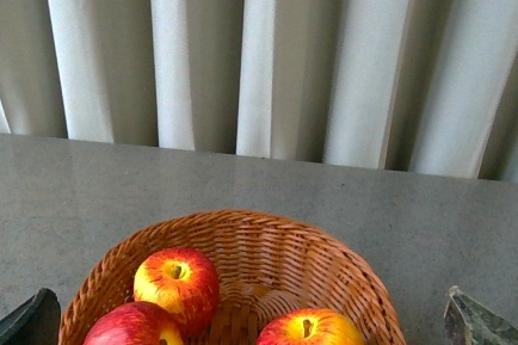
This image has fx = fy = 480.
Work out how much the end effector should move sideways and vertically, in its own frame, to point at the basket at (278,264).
61 mm to the right, 201 mm down

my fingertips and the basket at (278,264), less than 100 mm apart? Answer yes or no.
no

